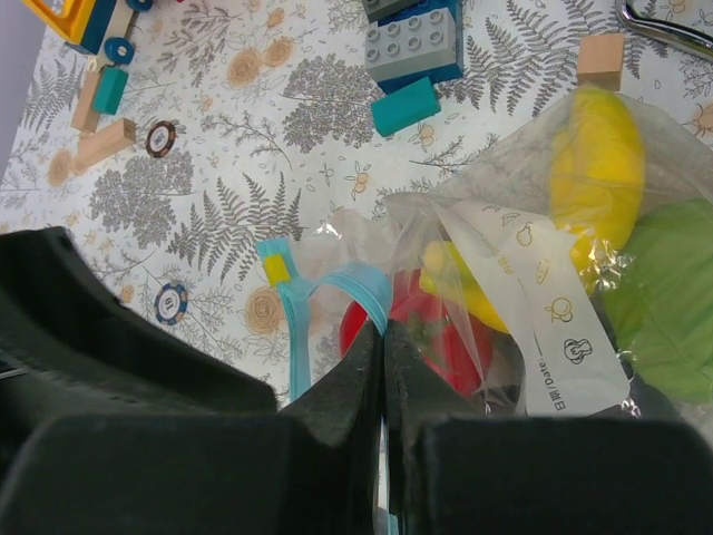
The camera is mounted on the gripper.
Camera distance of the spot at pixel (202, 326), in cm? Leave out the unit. 43.2
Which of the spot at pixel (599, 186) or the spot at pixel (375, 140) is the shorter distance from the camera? spot at pixel (599, 186)
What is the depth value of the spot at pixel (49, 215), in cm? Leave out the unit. 57.9
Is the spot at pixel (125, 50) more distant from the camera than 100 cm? no
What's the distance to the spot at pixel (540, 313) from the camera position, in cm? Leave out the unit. 19.3
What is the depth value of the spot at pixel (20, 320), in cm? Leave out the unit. 14.7
